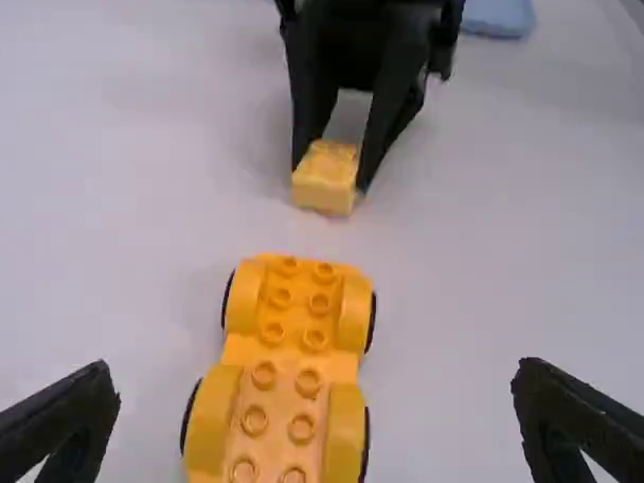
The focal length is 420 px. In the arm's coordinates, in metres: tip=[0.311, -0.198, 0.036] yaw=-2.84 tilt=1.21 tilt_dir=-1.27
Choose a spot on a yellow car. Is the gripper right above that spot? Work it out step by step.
Yellow car: pixel (278, 414)
Going straight down, the gripper lands at: (313, 446)
Offset right in the image ≈ -0.012 m
Offset up in the image ≈ 0.010 m
Image right, in the arm's axes = (cos(yaw), sin(yaw)) = (cos(-2.84), sin(-2.84)) = (-0.955, -0.297)
Image up, in the arm's axes = (-sin(yaw), cos(yaw)) = (0.297, -0.955)
Move = offset right × image right + offset up × image up = -0.012 × (-0.955, -0.297) + 0.010 × (0.297, -0.955) = (0.014, -0.006) m
Target = tip + move = (0.311, -0.198) + (0.014, -0.006) = (0.325, -0.204) m
Length of the move = √(0.014² + (-0.006)²) = 0.015 m
Lined up (within 0.02 m)? 0.015 < 0.02, so yes
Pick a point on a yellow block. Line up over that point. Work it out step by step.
Yellow block: pixel (322, 180)
Going straight down, the gripper lands at: (313, 446)
Offset right in the image ≈ 0.004 m
Offset up in the image ≈ 0.129 m
Image right, in the arm's axes = (cos(yaw), sin(yaw)) = (cos(-2.84), sin(-2.84)) = (-0.955, -0.297)
Image up, in the arm's axes = (-sin(yaw), cos(yaw)) = (0.297, -0.955)
Move = offset right × image right + offset up × image up = 0.004 × (-0.955, -0.297) + 0.129 × (0.297, -0.955) = (0.034, -0.124) m
Target = tip + move = (0.311, -0.198) + (0.034, -0.124) = (0.345, -0.322) m
Length of the move = √(0.034² + (-0.124)²) = 0.129 m
Lined up already (within 0.02 m)? 0.129 ≥ 0.02, so no
